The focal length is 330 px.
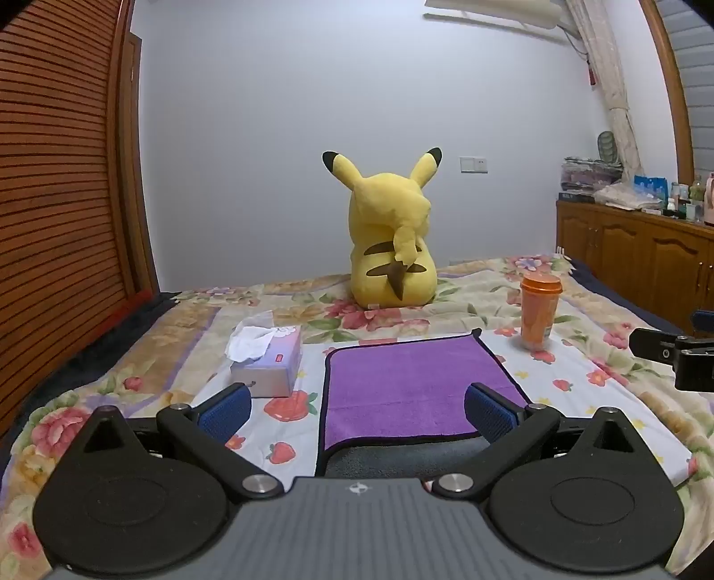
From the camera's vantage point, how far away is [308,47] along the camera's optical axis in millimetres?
1422

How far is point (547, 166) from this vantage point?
1.703 meters

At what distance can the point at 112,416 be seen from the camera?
0.075m

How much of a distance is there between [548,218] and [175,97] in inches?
95.69

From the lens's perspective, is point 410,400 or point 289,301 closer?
point 410,400

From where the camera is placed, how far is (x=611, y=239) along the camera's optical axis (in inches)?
52.34

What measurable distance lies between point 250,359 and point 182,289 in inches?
66.33

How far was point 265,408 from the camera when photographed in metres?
0.459

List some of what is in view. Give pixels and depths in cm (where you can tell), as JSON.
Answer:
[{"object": "purple towel", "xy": [411, 388], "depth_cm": 48.7}, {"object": "yellow plush toy", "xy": [388, 254], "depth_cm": 83.3}, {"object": "orange lidded cup", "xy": [540, 312], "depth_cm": 53.4}, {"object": "tissue box", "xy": [268, 362], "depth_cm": 47.7}, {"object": "wooden cabinet", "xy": [638, 259], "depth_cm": 114.4}, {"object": "slatted wardrobe", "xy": [54, 201]}]

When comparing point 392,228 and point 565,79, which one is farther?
point 565,79

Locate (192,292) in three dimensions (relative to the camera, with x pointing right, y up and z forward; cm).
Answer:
(-56.9, 5.6, 102.1)

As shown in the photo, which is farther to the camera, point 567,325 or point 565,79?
point 565,79

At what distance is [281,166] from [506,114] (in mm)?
1359

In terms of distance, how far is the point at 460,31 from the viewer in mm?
1416

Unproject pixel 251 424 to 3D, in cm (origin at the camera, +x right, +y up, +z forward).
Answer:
(-15.1, -15.9, 42.2)

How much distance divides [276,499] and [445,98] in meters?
2.020

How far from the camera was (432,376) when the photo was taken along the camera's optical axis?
20.13 inches

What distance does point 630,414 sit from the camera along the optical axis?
0.341 m
